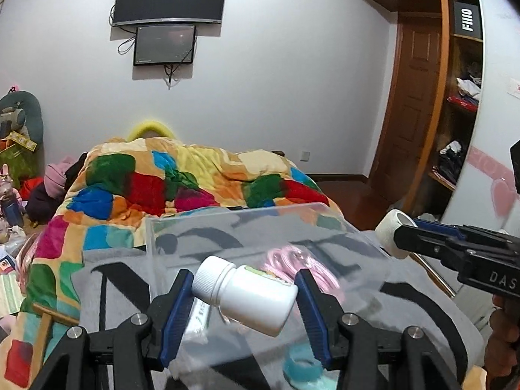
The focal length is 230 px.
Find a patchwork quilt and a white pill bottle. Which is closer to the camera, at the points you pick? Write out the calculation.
Patchwork quilt: pixel (185, 183), depth ~ 76.4 cm
White pill bottle: pixel (245, 298), depth ~ 10.2 cm
Compare the depths: 10.2 < 76.4
Closer: white pill bottle
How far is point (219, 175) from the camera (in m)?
0.845
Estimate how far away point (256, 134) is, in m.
1.792
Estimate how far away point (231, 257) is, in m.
0.325
